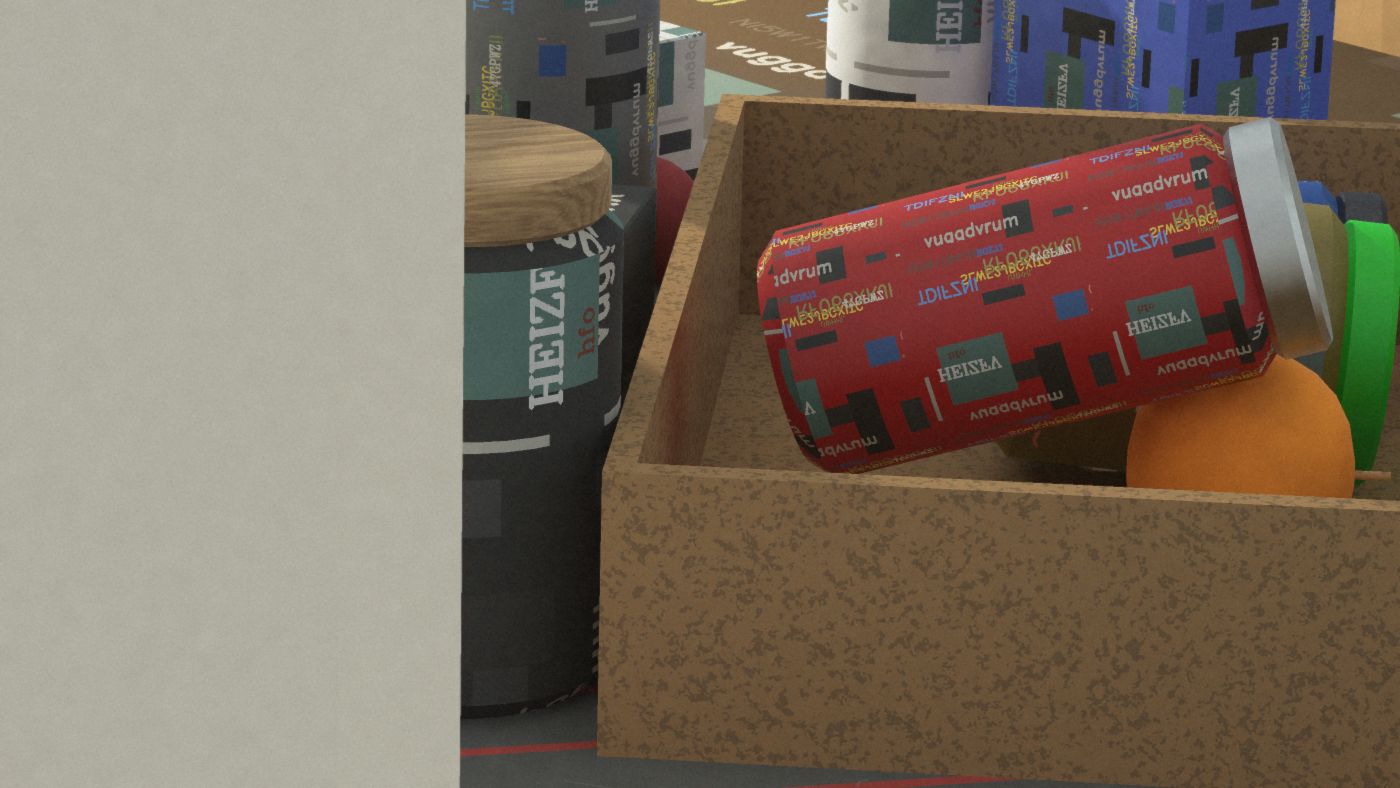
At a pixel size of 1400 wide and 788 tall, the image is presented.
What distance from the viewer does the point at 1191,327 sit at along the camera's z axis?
1.17m

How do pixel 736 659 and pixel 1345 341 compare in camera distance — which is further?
pixel 1345 341

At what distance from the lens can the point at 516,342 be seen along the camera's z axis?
1.10m

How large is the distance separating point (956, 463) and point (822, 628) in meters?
0.23

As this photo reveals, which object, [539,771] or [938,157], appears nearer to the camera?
[539,771]

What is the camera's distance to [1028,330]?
116.9cm

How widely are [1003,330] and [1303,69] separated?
35.8 centimetres

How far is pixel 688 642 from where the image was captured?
1107mm

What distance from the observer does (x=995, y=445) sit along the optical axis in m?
1.35

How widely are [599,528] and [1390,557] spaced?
0.659 ft

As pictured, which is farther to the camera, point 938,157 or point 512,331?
point 938,157

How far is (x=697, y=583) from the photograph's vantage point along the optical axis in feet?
3.62

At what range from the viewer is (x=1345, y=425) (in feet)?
3.99

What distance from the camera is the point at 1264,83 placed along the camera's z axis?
1.48 meters

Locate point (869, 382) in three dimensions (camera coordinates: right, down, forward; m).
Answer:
(0.045, -0.003, 1.178)

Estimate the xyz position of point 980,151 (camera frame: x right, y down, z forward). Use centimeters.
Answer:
(9.1, -7.8, 144.7)
